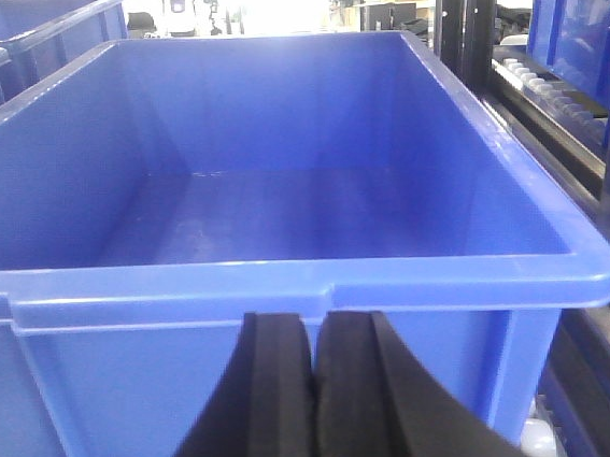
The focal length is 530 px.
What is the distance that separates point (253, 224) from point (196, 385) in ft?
1.084

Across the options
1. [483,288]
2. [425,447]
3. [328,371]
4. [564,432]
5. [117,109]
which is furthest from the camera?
[117,109]

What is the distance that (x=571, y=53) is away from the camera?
2.947 feet

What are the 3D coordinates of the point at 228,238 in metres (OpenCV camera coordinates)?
(-0.078, 0.010, 0.547)

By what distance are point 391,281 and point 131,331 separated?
0.109 m

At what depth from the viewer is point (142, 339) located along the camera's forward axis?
0.230 meters

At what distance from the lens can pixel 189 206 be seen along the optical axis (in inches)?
23.89

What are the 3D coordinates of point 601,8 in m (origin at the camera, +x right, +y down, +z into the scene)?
(0.432, -0.321, 0.764)

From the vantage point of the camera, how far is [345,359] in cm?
9.3

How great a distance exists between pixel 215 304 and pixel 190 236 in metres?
0.354

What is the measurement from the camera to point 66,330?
0.713 feet

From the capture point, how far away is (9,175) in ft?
1.250

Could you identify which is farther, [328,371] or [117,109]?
[117,109]

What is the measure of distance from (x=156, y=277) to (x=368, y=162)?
0.495 m

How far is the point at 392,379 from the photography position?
0.087 meters

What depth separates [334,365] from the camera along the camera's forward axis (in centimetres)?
9.1

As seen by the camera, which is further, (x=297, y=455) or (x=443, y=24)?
(x=443, y=24)

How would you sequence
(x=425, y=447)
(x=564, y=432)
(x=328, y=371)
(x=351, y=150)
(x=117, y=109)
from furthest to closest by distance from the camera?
(x=351, y=150), (x=117, y=109), (x=564, y=432), (x=328, y=371), (x=425, y=447)

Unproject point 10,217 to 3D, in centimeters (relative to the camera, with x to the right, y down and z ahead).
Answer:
(-20.5, -0.8, 38.0)

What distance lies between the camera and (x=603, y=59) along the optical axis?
2.558 feet

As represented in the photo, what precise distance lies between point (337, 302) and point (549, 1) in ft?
3.164

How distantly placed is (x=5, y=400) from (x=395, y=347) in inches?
9.20

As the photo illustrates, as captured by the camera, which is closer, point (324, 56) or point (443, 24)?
point (324, 56)
